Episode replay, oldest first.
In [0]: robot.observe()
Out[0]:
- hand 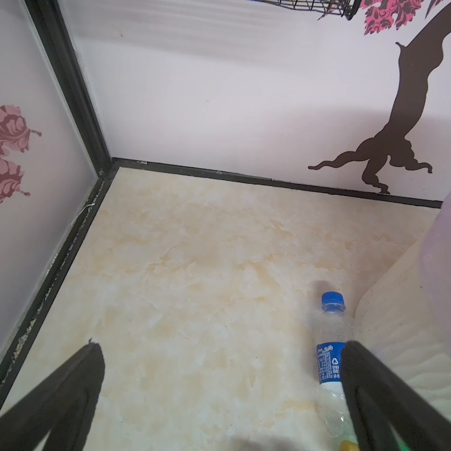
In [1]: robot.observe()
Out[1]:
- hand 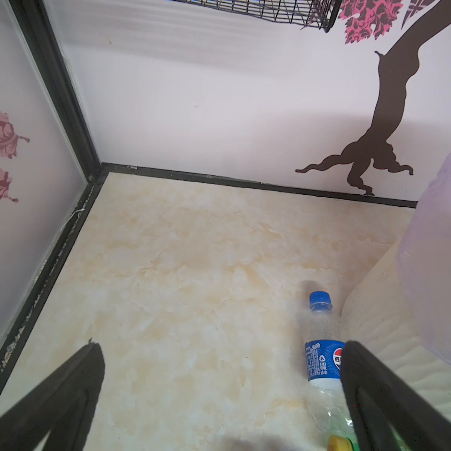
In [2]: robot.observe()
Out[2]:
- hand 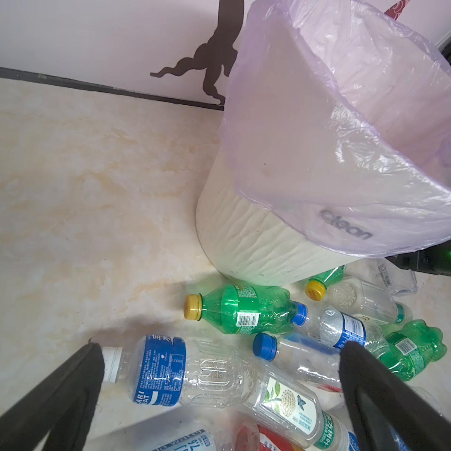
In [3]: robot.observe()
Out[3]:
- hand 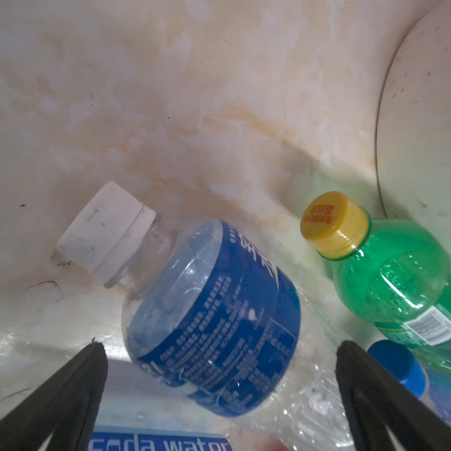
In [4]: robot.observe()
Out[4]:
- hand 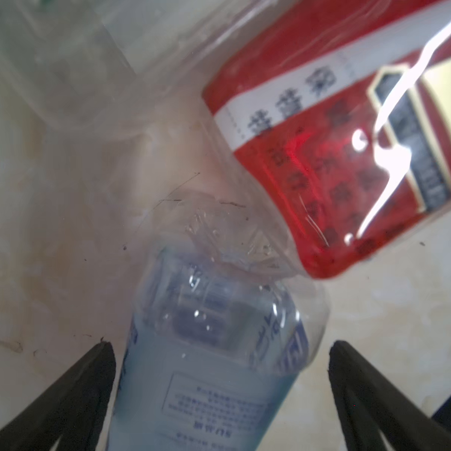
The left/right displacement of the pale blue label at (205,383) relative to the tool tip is 0.003 m left.
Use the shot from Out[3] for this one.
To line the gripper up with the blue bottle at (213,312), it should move 0.001 m left and 0.025 m up.
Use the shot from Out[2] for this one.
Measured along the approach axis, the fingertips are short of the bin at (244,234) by 0.198 m.
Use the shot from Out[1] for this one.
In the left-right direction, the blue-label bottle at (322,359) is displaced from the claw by 0.132 m right.
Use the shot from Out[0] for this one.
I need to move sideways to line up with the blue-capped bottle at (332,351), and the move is 0.143 m right.
